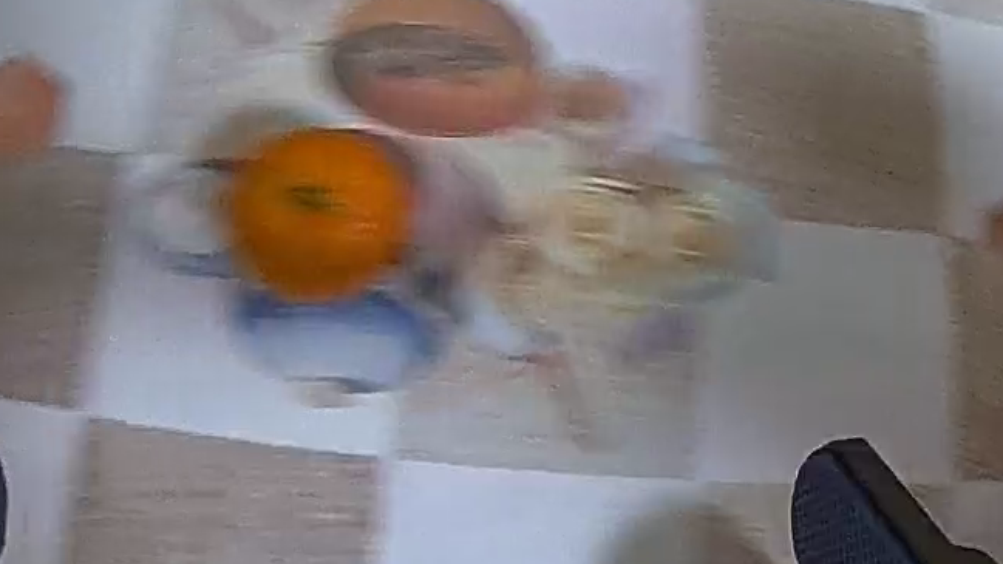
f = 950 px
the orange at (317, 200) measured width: 3.7 cm.
